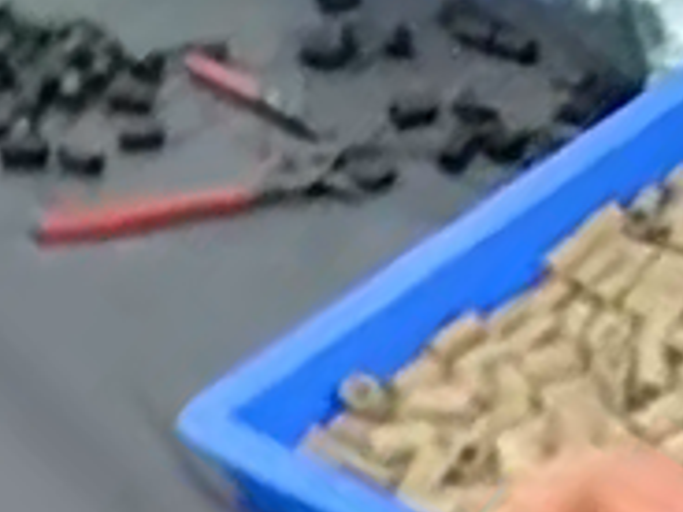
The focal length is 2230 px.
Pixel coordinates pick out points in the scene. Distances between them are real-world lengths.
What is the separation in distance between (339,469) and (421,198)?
22.9 centimetres

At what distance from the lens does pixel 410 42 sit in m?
0.985

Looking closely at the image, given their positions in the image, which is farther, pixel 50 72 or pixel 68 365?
pixel 50 72

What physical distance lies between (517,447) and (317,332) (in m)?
0.091

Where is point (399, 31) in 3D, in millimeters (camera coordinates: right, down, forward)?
(26, -100, 992)

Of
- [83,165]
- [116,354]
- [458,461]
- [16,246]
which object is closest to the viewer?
[458,461]

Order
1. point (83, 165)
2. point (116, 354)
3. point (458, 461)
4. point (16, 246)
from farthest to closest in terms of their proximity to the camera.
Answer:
point (83, 165) → point (16, 246) → point (116, 354) → point (458, 461)

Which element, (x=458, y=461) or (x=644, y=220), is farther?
(x=644, y=220)

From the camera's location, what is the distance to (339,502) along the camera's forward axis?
614 millimetres

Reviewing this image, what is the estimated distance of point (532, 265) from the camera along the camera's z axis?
0.725 meters

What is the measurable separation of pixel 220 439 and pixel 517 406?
0.099 meters

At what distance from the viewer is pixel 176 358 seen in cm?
72.0

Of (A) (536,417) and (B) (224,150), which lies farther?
(B) (224,150)

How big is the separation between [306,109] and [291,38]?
0.242ft

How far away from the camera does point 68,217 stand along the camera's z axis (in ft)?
2.688

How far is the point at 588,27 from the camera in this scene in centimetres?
95.4

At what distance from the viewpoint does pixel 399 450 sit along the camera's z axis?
66.1cm

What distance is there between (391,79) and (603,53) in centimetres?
8.9

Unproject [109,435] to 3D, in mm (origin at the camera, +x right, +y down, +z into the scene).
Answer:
(-71, 55, 681)

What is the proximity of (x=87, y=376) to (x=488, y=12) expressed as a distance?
0.346 m

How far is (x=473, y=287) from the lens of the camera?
716 millimetres

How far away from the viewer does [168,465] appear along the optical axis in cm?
66.8

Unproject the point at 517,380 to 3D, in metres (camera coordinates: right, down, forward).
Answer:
(0.054, 0.038, 0.696)
